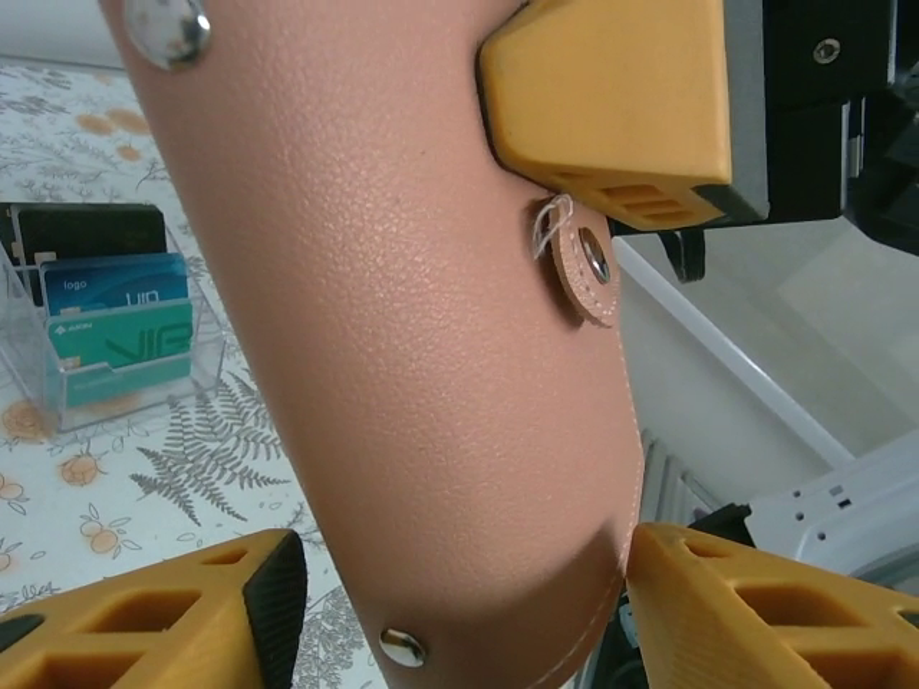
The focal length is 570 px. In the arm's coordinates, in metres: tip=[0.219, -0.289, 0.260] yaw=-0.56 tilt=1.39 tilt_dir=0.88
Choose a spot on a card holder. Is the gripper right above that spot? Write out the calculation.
Card holder: at (75, 394)
Going straight down, the gripper lands at: (465, 555)
Offset right in the picture ≈ -0.106 m
Offset up in the picture ≈ 0.172 m
Picture right, in the arm's axes = (cos(yaw), sin(yaw)) = (cos(-0.56), sin(-0.56)) = (0.847, -0.531)
Picture up, in the arm's axes = (-sin(yaw), cos(yaw)) = (0.531, 0.847)
Move = offset right × picture right + offset up × picture up = -0.106 × (0.847, -0.531) + 0.172 × (0.531, 0.847) = (0.002, 0.202) m
Goal = tip + move = (0.219, -0.289) + (0.002, 0.202) = (0.221, -0.087) m
Length of the move = √(0.002² + 0.202²) = 0.202 m
Lined up (within 0.02 m)? 0.202 ≥ 0.02, so no
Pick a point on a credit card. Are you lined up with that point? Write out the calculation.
Credit card: at (78, 286)
Going straight down, the gripper lands at: (465, 555)
Offset right in the picture ≈ -0.135 m
Offset up in the picture ≈ 0.223 m
Picture right, in the arm's axes = (cos(yaw), sin(yaw)) = (cos(-0.56), sin(-0.56)) = (0.847, -0.531)
Picture up, in the arm's axes = (-sin(yaw), cos(yaw)) = (0.531, 0.847)
Move = offset right × picture right + offset up × picture up = -0.135 × (0.847, -0.531) + 0.223 × (0.531, 0.847) = (0.004, 0.261) m
Goal = tip + move = (0.219, -0.289) + (0.004, 0.261) = (0.223, -0.028) m
Length of the move = √(0.004² + 0.261²) = 0.261 m
Lined up (within 0.02 m)? 0.261 ≥ 0.02, so no
